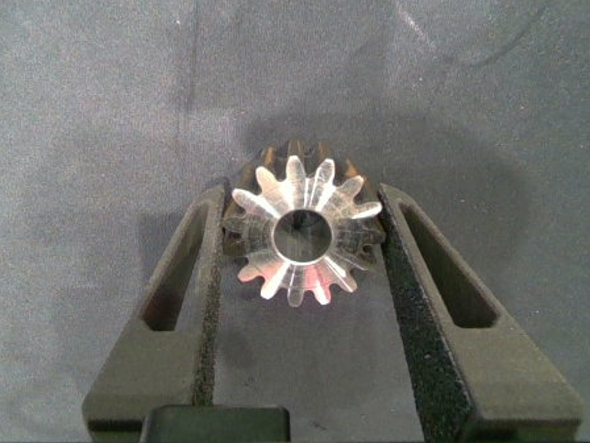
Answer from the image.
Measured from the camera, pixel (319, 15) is 11.2 centimetres away.
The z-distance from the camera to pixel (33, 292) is 14.5 centimetres.
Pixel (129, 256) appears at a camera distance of 13.9 centimetres.
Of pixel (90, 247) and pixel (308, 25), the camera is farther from pixel (90, 247).
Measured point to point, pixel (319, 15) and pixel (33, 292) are 13.2 centimetres apart.
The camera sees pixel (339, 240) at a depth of 11.3 centimetres.
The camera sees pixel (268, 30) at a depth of 11.4 centimetres.
